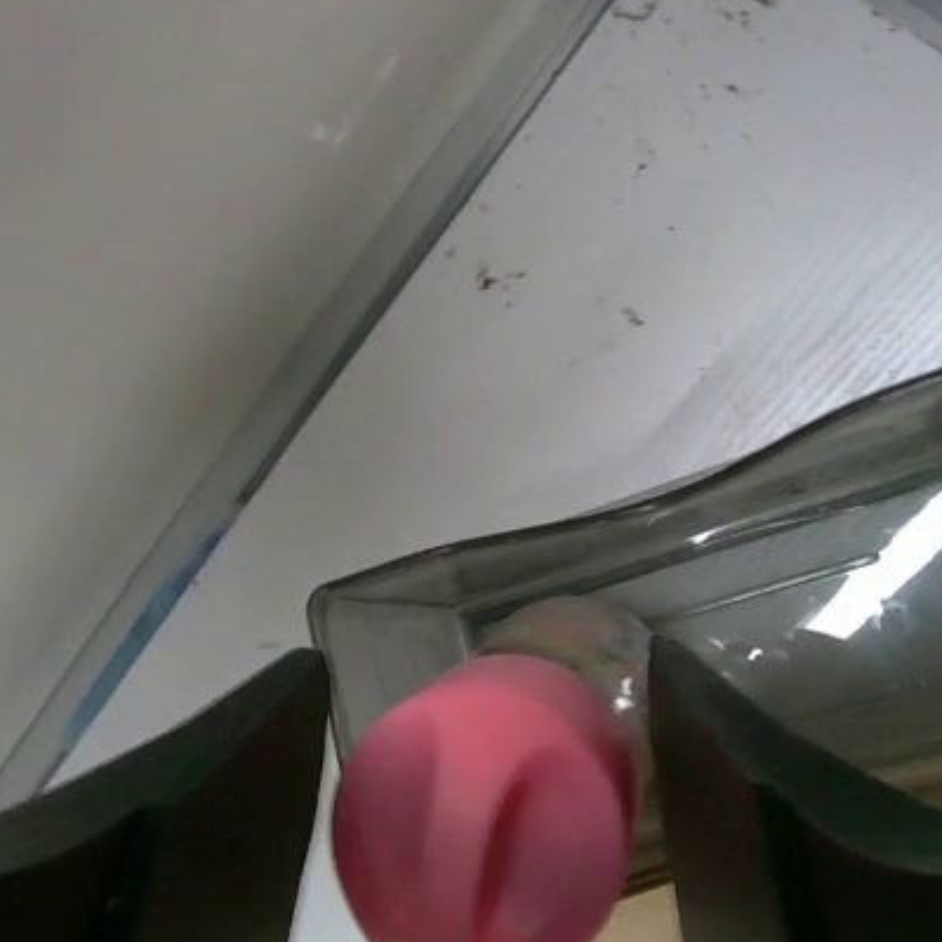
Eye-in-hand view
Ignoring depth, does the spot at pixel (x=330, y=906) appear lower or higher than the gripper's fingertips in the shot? lower
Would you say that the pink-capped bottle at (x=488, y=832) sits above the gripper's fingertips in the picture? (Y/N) N
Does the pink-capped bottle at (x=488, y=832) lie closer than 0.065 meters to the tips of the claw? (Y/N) Y
